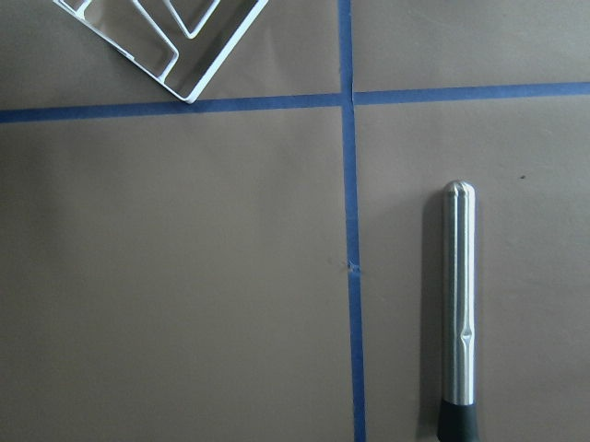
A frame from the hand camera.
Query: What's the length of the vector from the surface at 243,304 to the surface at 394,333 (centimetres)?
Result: 12.3 cm
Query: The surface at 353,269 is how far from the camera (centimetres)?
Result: 34.1 cm
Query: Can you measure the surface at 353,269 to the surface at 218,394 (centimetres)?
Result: 15.1 cm
